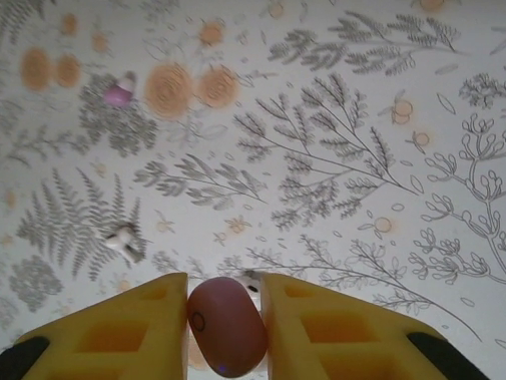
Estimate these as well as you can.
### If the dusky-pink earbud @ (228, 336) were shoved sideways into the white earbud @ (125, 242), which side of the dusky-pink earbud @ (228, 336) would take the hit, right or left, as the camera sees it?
left

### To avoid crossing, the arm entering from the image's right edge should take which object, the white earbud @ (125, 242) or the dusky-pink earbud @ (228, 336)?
the dusky-pink earbud

